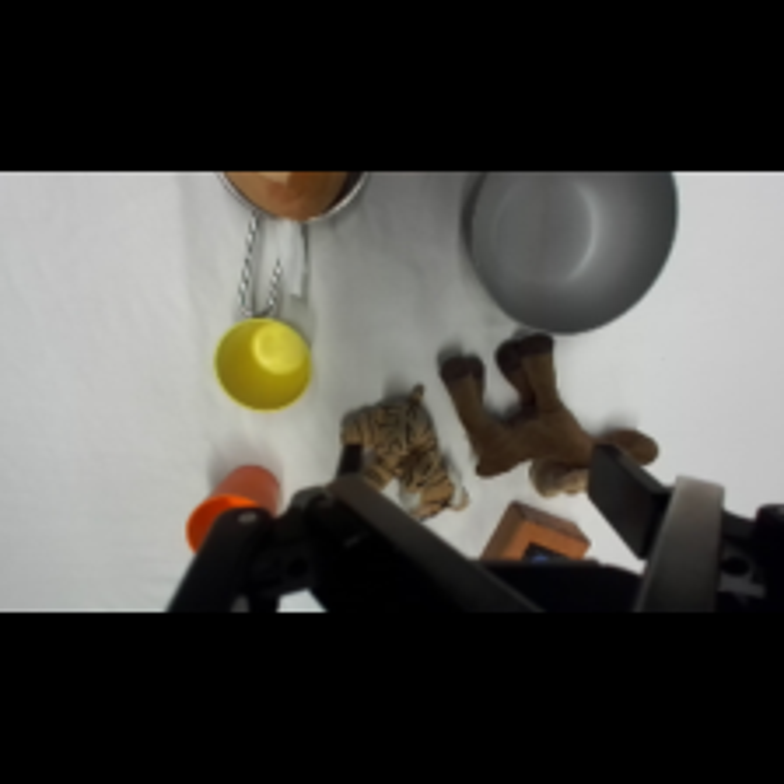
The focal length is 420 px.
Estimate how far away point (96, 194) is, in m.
0.379
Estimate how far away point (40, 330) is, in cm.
41.1
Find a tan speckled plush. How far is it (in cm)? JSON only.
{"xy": [407, 453], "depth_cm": 41.5}
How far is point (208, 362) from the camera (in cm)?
42.9
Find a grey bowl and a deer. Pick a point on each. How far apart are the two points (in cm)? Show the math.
Grey bowl: at (568, 246), depth ≈ 41.7 cm
Deer: at (533, 421), depth ≈ 43.2 cm
Gap in the image plane ≈ 17.6 cm
Depth gap = 43.2 − 41.7 = 1.5 cm
Straight-line distance = √(gap in the image plane² + depth gap²) = √(17.6² + 1.5²) = 17.7 cm
